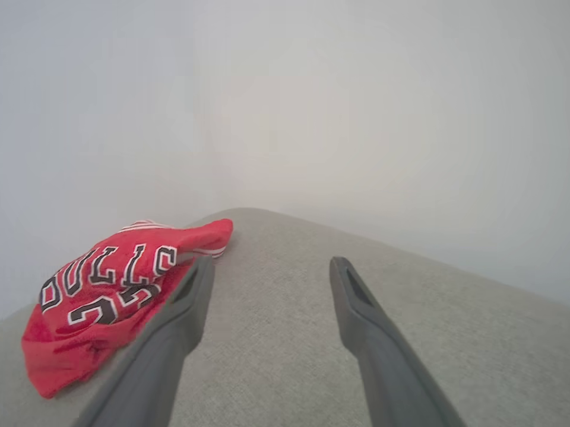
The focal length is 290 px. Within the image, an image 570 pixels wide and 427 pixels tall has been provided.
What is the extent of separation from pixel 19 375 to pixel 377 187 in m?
0.556

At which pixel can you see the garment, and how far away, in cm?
(103, 297), 29.0 cm

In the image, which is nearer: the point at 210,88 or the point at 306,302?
the point at 306,302

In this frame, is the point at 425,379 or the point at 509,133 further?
the point at 509,133

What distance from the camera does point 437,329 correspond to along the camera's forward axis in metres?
0.265

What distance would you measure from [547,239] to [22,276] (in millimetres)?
1092

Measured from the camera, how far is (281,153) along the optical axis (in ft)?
2.186

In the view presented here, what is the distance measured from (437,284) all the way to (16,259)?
0.933m

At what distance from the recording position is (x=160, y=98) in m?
0.822

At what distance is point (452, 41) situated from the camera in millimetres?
391

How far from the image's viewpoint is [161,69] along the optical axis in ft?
2.604

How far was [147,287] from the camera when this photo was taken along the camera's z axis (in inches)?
12.58

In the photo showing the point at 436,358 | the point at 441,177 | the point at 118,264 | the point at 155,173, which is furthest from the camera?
the point at 155,173

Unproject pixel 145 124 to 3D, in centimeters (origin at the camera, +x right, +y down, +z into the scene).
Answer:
(-40.0, -25.7, 82.4)

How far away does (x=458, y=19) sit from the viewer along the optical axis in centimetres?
37.9

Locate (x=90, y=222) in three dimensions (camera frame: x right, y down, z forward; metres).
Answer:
(-0.550, 0.025, 0.801)

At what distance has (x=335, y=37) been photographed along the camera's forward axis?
1.598 ft

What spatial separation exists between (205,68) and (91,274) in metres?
0.619
